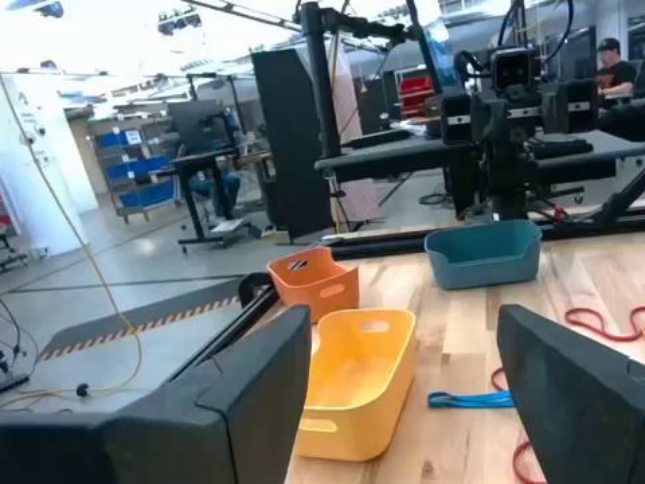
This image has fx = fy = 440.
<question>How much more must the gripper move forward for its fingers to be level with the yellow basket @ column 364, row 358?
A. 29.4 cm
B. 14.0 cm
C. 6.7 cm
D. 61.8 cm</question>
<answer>A</answer>
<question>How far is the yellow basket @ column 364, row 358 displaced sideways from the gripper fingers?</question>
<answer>left: 1.3 cm</answer>
